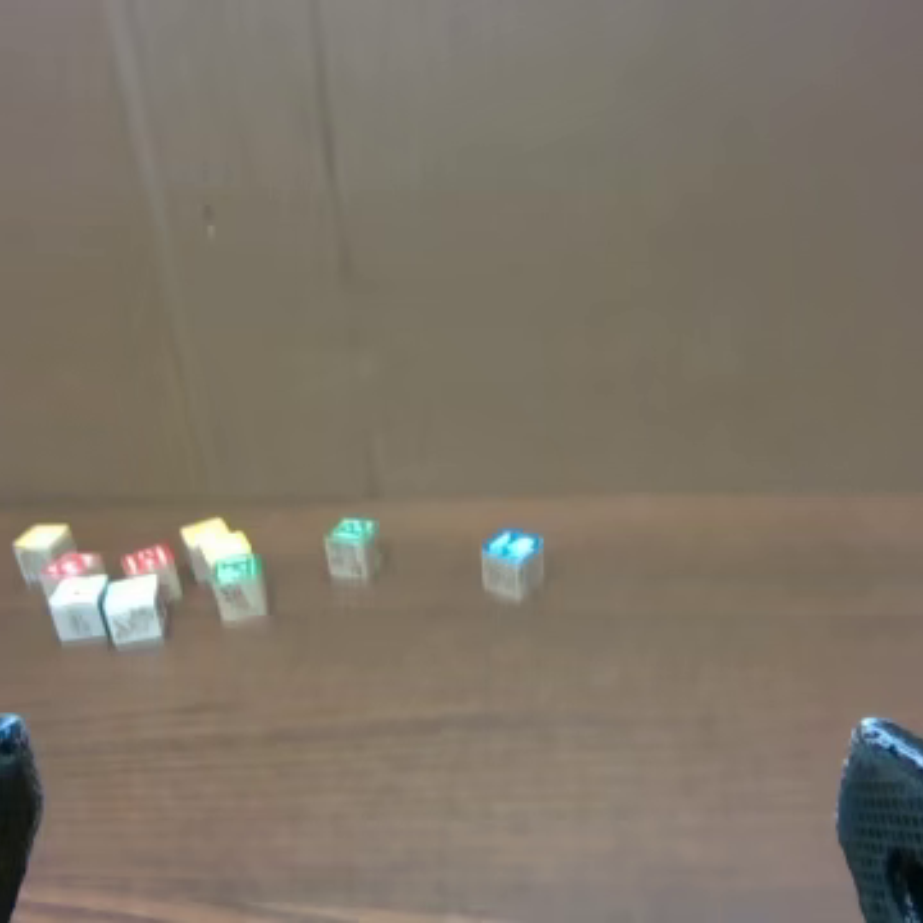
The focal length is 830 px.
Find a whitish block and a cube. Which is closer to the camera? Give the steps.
Whitish block: pixel (44, 542), depth: about 60.1 cm
Cube: pixel (511, 552), depth: about 51.7 cm
Comparison: 51.7 < 60.1
Closer: cube
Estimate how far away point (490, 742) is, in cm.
41.1
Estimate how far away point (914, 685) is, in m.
0.415
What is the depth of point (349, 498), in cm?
68.7
